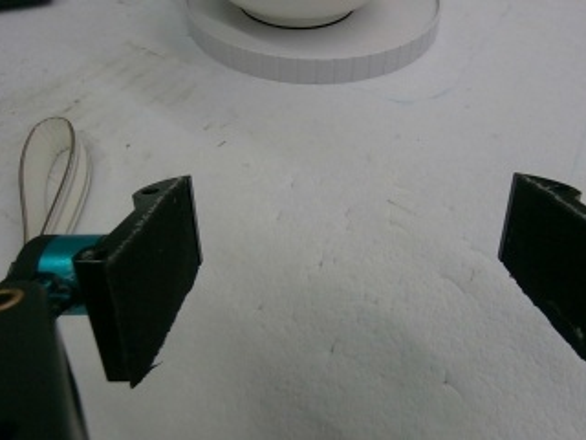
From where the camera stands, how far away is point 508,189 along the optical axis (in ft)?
0.55

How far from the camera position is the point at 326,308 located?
5.46 inches

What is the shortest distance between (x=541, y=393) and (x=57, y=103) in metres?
0.25

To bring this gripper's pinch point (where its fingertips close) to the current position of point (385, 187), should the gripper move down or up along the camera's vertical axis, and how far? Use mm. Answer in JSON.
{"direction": "up", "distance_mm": 20}

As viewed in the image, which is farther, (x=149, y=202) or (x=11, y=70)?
(x=11, y=70)

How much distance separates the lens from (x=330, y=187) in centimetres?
17.2

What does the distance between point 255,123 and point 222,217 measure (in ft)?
0.19

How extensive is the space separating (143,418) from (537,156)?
0.632 ft

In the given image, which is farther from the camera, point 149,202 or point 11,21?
point 11,21

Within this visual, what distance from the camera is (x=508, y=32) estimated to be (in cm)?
25.4

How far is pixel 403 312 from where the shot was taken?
13.7 cm

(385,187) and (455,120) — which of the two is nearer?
(385,187)

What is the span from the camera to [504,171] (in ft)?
0.57

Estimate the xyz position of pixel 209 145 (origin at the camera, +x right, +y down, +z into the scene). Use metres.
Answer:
(-0.039, -0.035, 0.190)

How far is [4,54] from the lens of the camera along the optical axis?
24.2 centimetres

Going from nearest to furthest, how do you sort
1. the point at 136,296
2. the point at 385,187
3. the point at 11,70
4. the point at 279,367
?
the point at 136,296
the point at 279,367
the point at 385,187
the point at 11,70

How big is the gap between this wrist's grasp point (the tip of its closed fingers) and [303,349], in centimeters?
4.3

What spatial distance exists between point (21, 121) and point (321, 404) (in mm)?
195

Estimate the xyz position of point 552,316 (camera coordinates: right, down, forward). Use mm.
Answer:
(58, 21, 84)

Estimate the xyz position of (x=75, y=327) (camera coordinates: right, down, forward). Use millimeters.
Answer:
(-69, 34, 130)

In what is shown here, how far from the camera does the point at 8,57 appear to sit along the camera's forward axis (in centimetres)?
23.9

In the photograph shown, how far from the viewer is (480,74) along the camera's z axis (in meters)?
0.22

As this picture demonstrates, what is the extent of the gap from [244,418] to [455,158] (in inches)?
5.52

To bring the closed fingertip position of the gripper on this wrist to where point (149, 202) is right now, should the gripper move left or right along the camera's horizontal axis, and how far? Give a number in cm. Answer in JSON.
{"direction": "left", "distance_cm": 4.8}

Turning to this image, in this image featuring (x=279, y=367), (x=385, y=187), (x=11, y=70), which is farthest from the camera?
(x=11, y=70)

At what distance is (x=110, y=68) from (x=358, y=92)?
0.14 meters

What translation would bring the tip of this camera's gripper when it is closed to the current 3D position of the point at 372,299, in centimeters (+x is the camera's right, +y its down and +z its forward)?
(1.2, 2.2, 2.8)
